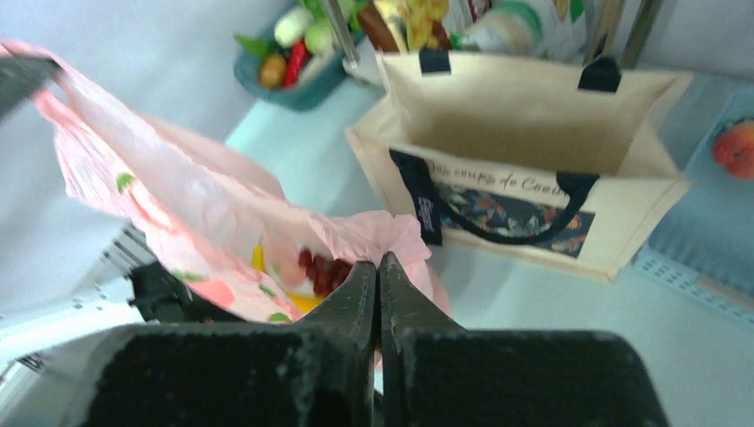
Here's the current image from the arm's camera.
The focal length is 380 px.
To bring the canvas tote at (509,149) into the middle of the view after focusing on the apple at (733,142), should I tell the operator to pan right or left?
a) left b) right

a

In photo terms, if a rope tied to the pink bag at (156,175) is pulled leftwards, does the pink bag at (156,175) move away from the centre or toward the centre?
a) away from the centre b) toward the centre

a

